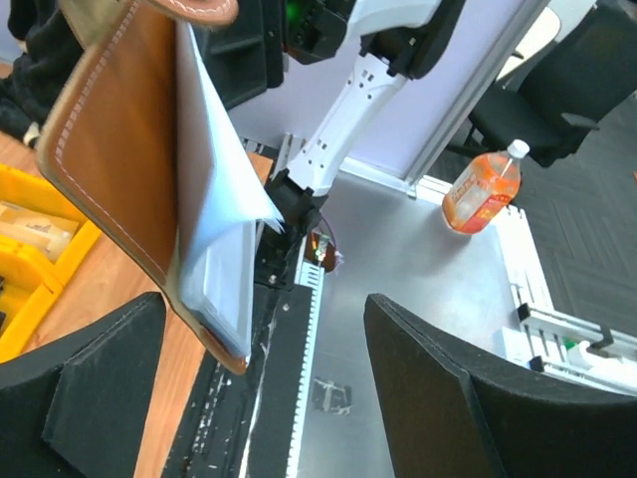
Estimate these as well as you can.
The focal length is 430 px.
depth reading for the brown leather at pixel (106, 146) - 107 millimetres
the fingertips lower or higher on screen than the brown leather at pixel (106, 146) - lower
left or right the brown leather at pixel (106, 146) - left
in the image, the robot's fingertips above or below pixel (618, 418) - above
